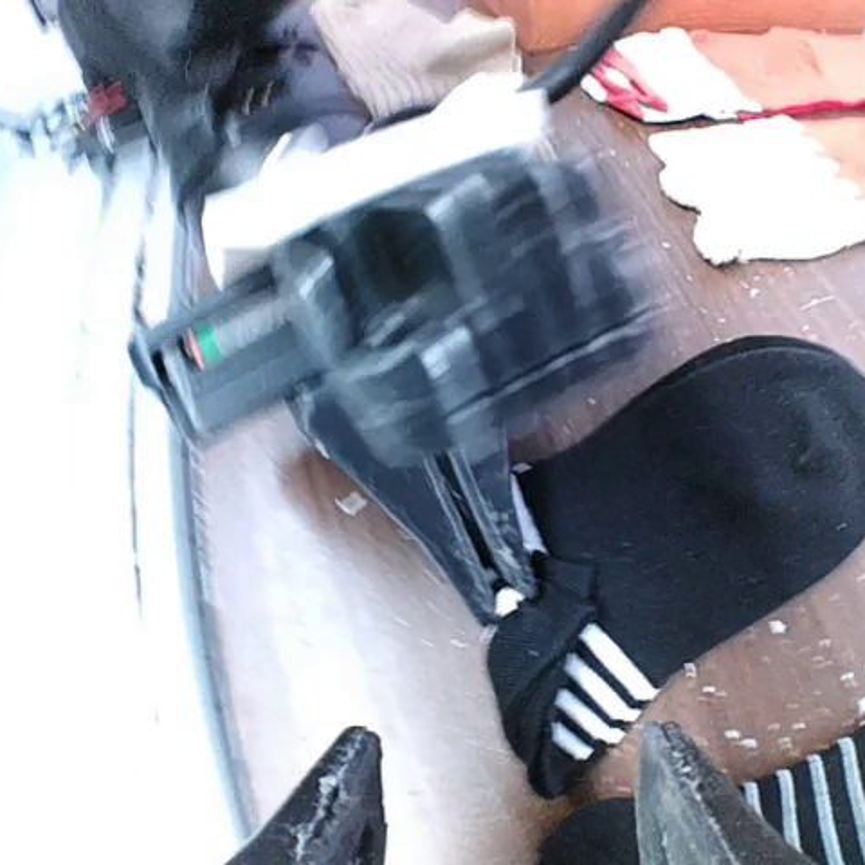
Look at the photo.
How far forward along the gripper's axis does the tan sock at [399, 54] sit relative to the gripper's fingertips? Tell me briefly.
Close to 0.287 metres.

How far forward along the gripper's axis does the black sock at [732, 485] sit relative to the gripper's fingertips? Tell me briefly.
Close to 0.094 metres.

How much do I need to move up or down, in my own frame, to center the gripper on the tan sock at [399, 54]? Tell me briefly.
Nudge it 0.161 metres up.

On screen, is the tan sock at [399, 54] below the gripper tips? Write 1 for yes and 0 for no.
0.

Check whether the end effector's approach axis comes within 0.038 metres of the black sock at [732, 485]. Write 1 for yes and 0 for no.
0

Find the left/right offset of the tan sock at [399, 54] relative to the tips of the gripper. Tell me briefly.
Something like 0.059 metres left.

